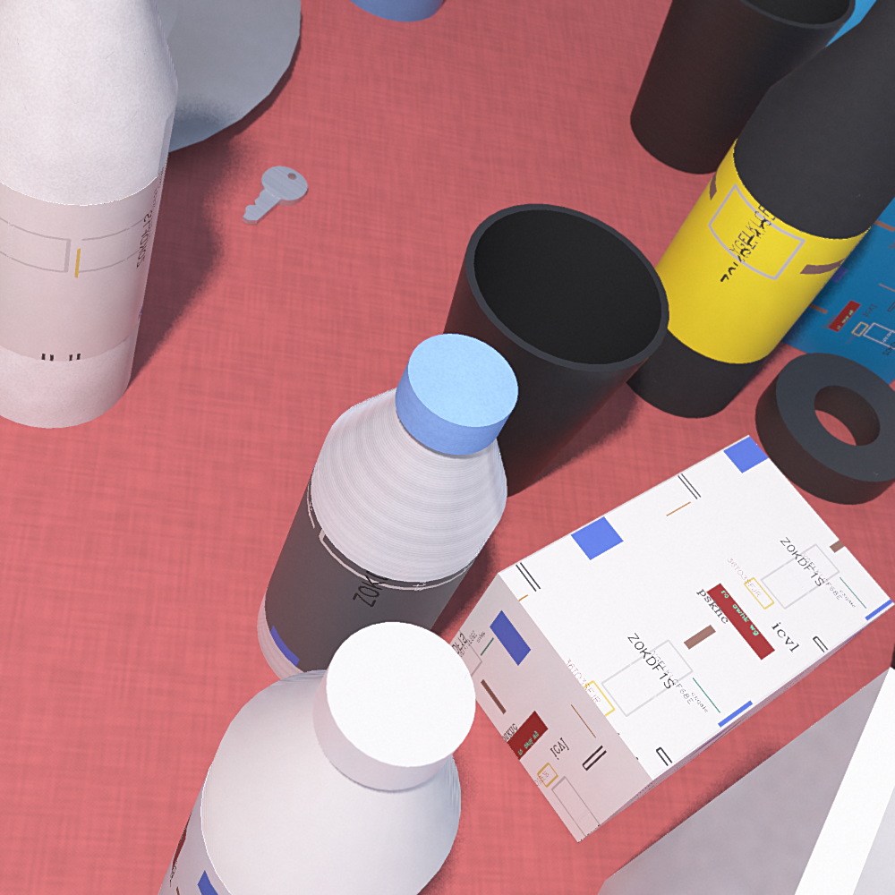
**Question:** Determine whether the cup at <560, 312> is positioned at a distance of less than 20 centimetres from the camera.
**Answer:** No

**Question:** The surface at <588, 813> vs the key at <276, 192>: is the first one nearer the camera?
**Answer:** Yes

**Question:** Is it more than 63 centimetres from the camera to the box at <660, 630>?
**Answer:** No

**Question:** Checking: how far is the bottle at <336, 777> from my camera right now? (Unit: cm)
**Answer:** 25.9 centimetres

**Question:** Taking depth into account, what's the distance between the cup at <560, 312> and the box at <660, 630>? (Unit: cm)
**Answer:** 13.6 centimetres

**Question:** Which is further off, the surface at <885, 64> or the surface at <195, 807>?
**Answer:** The surface at <885, 64>

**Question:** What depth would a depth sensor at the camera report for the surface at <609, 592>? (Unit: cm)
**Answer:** 42.0 centimetres

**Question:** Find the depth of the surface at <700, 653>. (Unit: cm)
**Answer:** 41.7 centimetres

